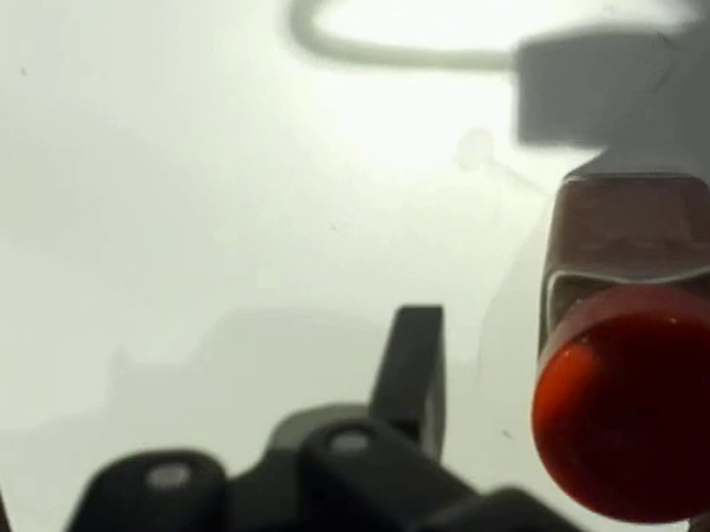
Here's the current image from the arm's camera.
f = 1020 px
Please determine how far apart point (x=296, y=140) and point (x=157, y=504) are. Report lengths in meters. ~0.196 meters
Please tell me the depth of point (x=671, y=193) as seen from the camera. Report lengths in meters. ~0.247 meters
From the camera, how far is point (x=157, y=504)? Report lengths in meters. ~0.108 meters
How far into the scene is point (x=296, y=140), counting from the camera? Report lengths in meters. ~0.295 meters
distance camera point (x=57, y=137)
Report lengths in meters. ~0.311 meters
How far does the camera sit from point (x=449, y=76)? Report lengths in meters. ~0.278 meters
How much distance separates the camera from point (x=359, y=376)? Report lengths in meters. ~0.316 meters
